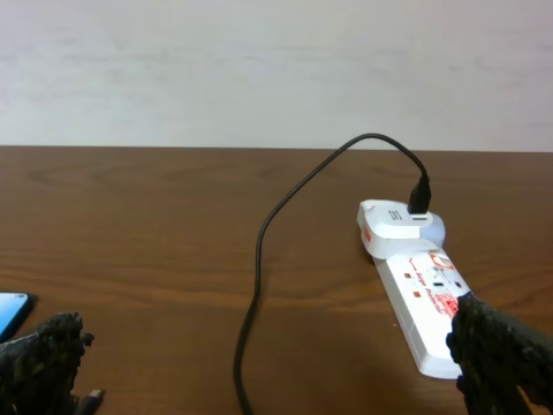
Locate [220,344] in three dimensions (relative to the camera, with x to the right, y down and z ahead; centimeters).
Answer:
(-4.3, 10.5, 28.6)

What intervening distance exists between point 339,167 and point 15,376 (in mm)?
519

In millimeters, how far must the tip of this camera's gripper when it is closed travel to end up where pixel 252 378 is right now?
189

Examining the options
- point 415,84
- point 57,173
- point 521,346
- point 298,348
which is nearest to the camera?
point 521,346

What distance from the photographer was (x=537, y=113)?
23.52 inches

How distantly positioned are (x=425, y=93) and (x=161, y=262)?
456mm

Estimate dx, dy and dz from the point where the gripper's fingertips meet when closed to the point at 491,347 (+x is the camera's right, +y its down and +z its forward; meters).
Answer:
(0.052, -0.005, -0.013)

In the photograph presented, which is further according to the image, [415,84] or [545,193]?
[415,84]

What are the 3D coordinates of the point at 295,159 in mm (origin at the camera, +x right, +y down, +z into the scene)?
(28, -73, 577)

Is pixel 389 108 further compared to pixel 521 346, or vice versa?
pixel 389 108

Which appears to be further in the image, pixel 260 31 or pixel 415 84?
pixel 415 84

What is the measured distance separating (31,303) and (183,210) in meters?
0.187

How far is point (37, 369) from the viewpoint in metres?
0.075

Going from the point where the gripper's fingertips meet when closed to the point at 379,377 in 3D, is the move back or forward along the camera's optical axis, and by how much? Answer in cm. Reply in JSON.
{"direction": "forward", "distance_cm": 17.4}

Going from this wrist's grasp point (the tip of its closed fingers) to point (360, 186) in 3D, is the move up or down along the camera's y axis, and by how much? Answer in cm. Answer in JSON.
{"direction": "up", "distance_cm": 6.3}

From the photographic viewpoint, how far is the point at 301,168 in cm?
55.0

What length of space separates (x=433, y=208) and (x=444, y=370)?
245 mm

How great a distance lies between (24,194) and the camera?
461mm

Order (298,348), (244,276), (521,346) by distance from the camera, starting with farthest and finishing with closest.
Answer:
1. (244,276)
2. (298,348)
3. (521,346)

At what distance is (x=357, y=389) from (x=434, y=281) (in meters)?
0.110

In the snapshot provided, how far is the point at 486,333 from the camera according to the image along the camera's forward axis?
0.271 ft

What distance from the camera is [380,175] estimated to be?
54.1 cm

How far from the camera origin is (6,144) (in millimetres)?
590

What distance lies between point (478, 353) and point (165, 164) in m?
0.519

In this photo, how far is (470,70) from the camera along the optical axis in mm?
559

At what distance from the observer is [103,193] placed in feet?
1.545

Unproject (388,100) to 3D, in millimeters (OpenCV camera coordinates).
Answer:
(170, -162, 576)
